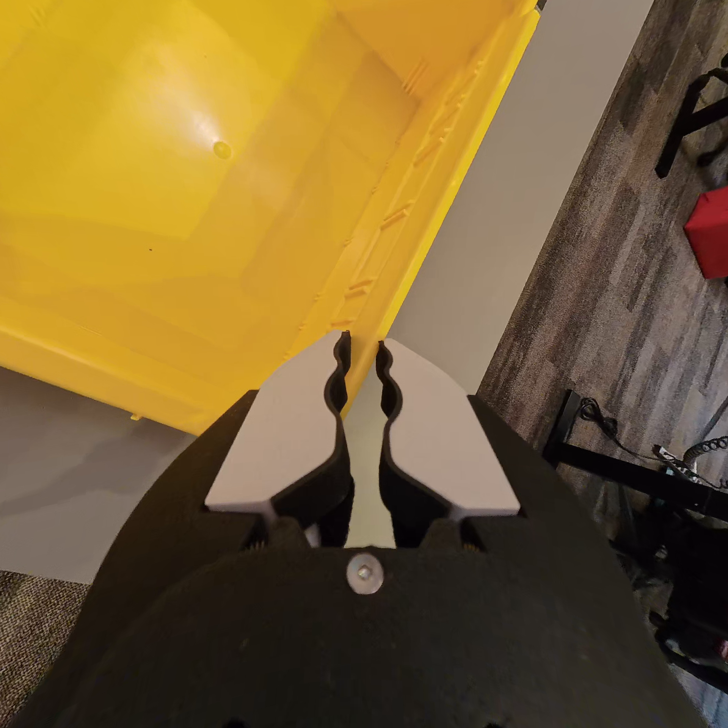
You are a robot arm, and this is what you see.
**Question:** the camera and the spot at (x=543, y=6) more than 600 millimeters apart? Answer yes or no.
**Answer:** no

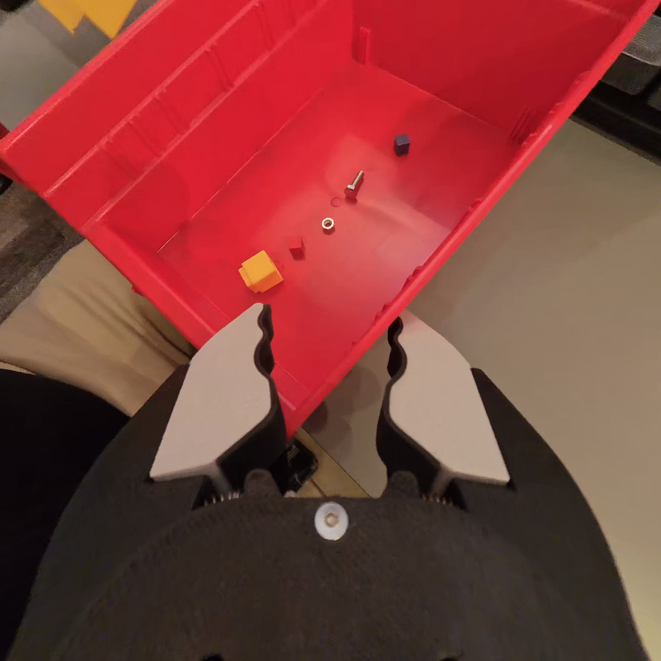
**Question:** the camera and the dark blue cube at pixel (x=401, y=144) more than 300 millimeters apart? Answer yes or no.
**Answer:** no

